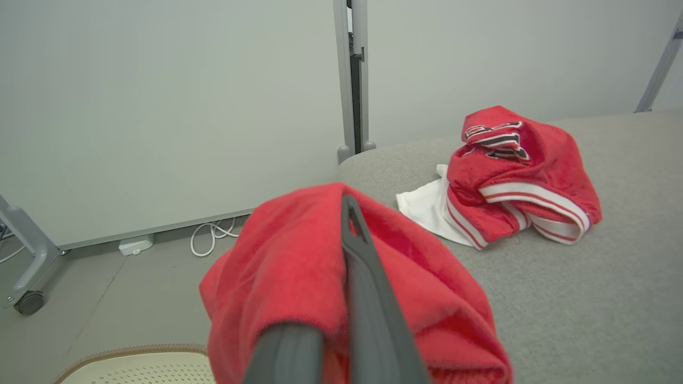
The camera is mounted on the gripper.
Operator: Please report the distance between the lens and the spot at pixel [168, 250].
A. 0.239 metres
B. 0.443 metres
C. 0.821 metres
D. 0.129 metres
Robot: C
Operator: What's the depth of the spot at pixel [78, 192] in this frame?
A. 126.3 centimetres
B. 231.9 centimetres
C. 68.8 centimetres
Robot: C
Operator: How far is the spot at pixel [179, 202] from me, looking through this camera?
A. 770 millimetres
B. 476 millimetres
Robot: A
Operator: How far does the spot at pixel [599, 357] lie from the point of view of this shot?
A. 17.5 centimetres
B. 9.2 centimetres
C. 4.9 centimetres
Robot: A
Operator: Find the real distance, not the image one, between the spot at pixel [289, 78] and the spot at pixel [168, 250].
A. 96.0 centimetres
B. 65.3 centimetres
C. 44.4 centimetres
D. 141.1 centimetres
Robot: B
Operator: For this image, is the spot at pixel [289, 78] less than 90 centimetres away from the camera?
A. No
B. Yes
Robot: B
